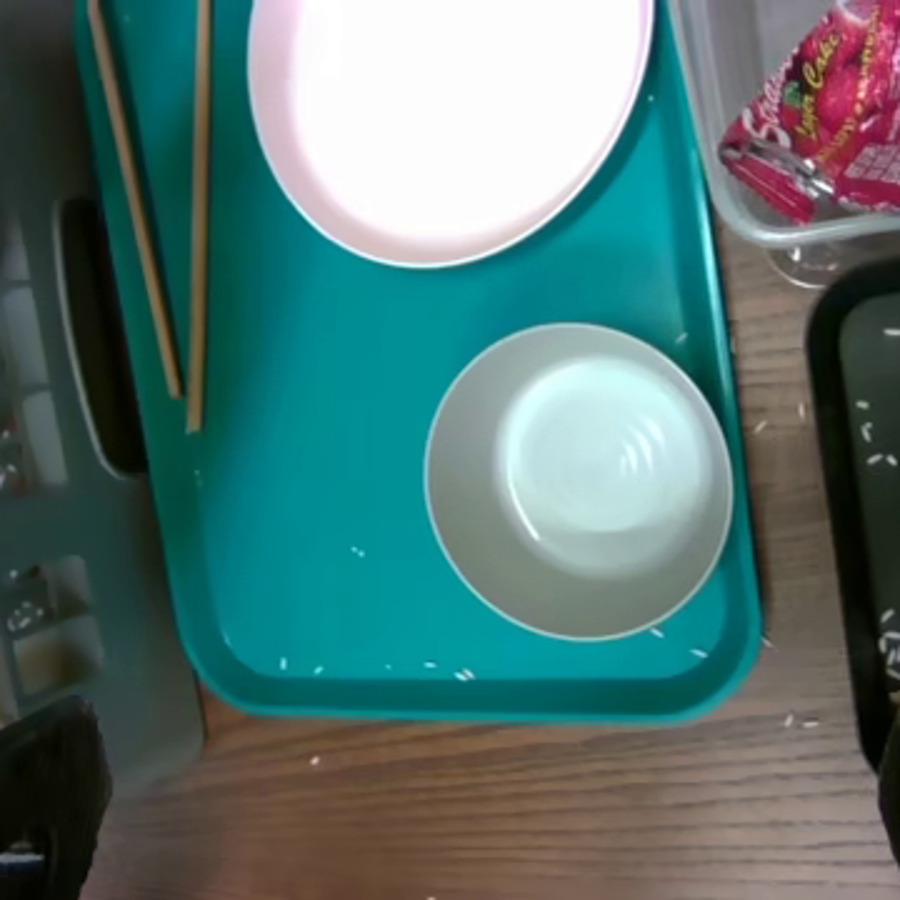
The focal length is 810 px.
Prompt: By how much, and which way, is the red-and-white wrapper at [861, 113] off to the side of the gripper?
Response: About 10 cm right.

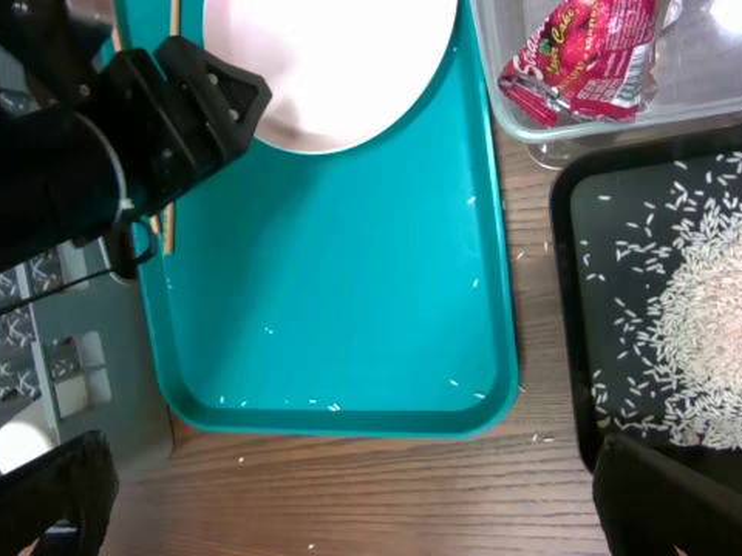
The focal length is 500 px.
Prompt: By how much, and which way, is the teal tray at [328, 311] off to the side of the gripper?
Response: About 2 cm left.

